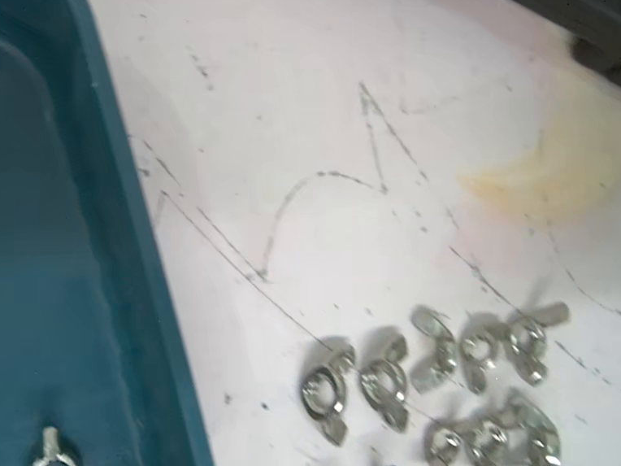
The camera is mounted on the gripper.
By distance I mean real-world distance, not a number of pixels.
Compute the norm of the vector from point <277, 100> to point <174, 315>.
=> approx. 125 mm
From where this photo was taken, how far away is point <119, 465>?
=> approx. 205 mm
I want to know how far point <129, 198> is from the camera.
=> approx. 158 mm
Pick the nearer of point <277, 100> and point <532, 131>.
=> point <277, 100>
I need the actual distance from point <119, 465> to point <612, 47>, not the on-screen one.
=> approx. 287 mm
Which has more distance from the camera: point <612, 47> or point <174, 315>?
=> point <612, 47>
